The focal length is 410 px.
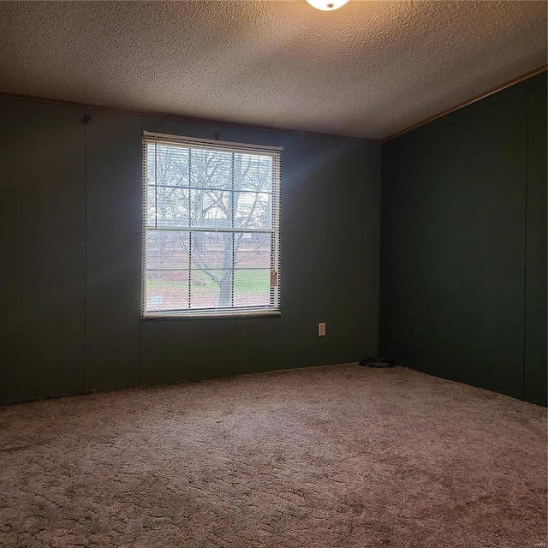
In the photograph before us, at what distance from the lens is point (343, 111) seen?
3.35 m

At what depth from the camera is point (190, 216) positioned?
3.46 meters

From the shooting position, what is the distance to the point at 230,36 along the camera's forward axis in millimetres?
2215

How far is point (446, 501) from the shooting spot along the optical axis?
5.49ft

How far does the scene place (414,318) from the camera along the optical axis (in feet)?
12.3

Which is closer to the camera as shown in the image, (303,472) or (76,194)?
(303,472)

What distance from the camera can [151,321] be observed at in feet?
11.1

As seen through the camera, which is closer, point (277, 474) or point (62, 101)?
point (277, 474)

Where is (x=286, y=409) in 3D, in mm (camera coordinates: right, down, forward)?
(83, 912, 2770)

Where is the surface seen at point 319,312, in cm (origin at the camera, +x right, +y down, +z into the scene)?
(44, 37, 394)

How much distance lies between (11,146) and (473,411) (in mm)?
3673

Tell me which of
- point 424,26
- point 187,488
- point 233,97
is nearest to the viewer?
point 187,488

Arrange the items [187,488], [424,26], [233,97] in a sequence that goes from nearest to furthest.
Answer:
[187,488], [424,26], [233,97]

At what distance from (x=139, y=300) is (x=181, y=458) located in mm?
1589

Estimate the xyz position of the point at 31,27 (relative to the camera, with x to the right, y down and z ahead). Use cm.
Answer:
(-125, -127, 213)

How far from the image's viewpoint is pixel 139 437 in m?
2.31

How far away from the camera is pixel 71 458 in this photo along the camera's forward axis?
2041 millimetres

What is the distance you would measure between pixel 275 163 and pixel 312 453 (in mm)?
2553

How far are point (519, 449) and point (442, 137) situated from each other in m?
2.45

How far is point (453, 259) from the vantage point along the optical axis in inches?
133

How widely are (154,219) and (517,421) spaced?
2923mm

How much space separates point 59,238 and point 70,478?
1856 mm
